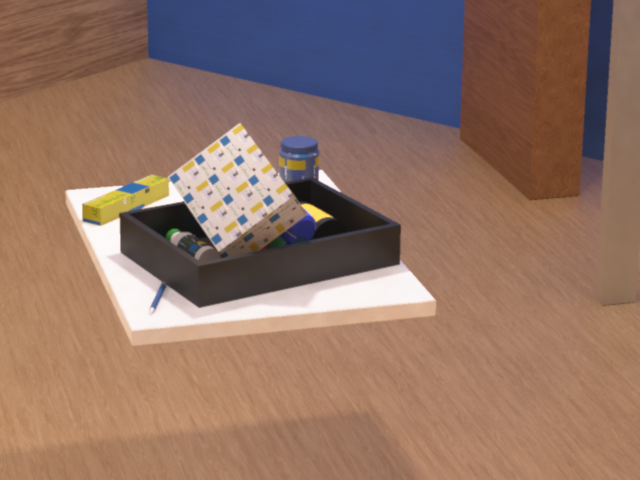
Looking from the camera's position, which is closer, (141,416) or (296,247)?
(296,247)

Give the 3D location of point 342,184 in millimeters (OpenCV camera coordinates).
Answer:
(68, -167, 5917)

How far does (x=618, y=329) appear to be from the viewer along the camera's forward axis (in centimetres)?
489.1

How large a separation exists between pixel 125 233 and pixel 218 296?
280 mm

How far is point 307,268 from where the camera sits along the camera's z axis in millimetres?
3365

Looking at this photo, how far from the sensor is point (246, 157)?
3384 millimetres

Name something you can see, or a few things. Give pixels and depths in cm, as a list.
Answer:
- box (125, 200): 368.5 cm

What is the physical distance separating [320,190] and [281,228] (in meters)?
0.308

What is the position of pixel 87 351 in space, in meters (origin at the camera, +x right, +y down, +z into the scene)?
(-0.560, 0.268, 4.736)

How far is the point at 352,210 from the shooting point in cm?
355.3

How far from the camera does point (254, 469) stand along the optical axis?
4165 mm

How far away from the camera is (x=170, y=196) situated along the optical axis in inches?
149.58

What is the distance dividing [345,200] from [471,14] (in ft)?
8.780

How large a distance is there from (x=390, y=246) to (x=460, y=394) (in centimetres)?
115.1

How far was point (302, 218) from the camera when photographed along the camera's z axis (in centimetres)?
338.9

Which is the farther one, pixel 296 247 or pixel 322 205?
pixel 322 205

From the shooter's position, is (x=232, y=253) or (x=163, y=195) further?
(x=163, y=195)

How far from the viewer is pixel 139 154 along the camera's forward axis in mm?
6173
